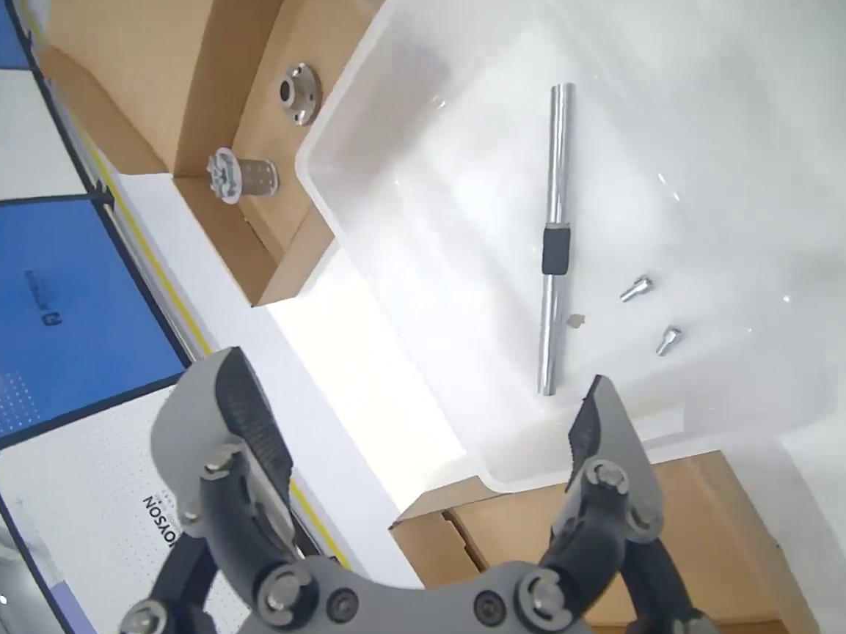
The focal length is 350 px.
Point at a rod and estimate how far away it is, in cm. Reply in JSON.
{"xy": [560, 158], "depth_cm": 23.2}
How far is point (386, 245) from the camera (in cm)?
30.0
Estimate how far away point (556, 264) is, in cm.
24.3
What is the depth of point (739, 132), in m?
0.182
